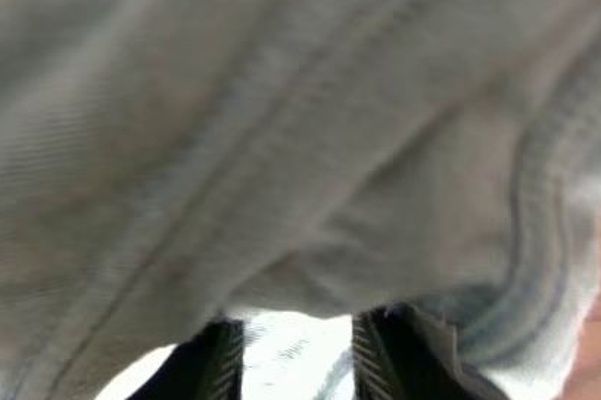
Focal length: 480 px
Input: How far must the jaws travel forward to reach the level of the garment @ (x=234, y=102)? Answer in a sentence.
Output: In the pointing direction, the distance still to close between the jaws and the garment @ (x=234, y=102) is 1 inch.
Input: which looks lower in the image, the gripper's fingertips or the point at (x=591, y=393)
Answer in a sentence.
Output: In the image, the point at (x=591, y=393) appears lower than the gripper's fingertips.
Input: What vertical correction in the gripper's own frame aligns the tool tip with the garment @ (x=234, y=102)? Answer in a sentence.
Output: The up/down move of the end effector in its own frame that lines it up with the garment @ (x=234, y=102) is 3.9 centimetres up.
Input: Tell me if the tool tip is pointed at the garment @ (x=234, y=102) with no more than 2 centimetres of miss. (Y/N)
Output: N
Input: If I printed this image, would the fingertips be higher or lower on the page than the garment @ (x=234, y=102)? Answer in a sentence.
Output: The fingertips are lower in the image.
